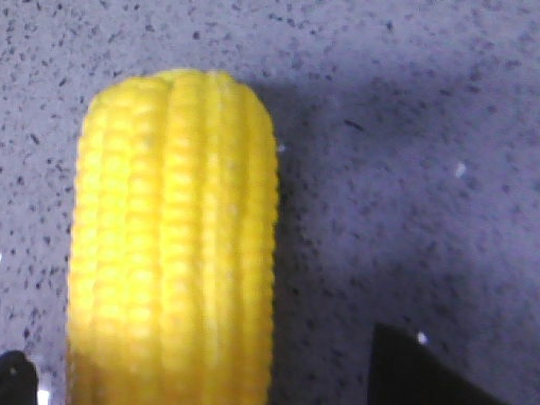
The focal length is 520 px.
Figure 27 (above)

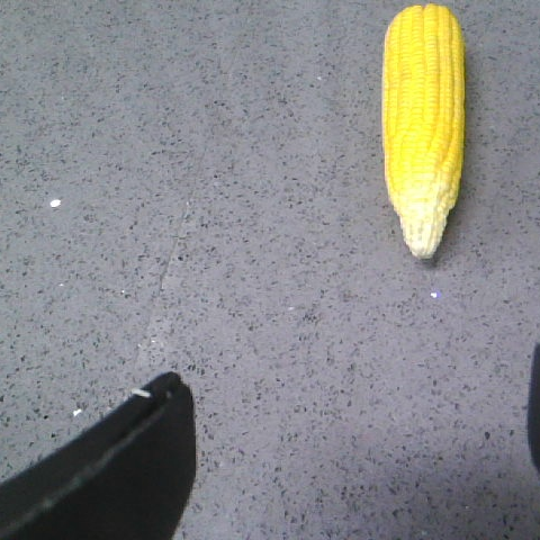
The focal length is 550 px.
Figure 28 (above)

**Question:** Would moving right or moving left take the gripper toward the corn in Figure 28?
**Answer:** right

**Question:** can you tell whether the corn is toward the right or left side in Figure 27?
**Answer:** left

